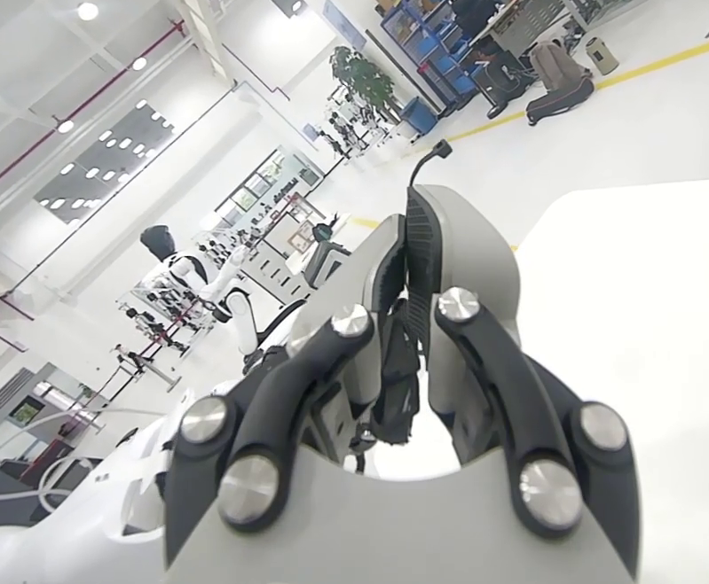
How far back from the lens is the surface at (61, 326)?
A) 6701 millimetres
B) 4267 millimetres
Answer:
A)
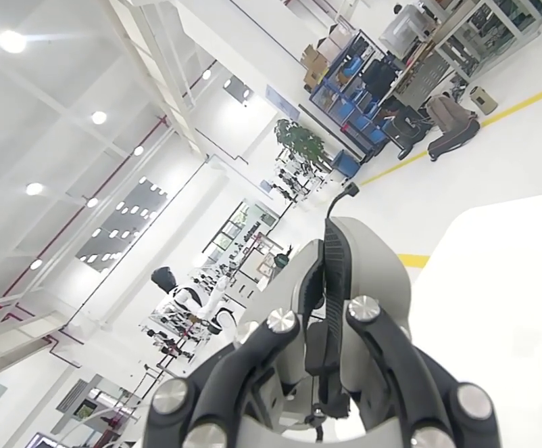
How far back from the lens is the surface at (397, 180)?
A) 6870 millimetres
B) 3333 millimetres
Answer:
B)
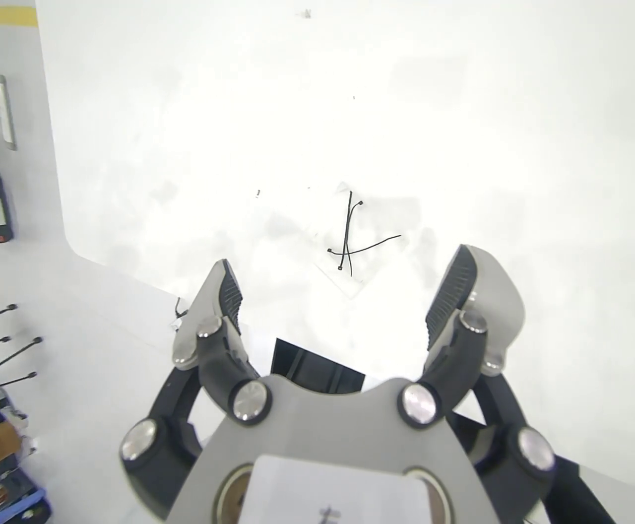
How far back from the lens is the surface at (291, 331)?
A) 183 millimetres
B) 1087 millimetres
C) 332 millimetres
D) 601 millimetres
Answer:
C)
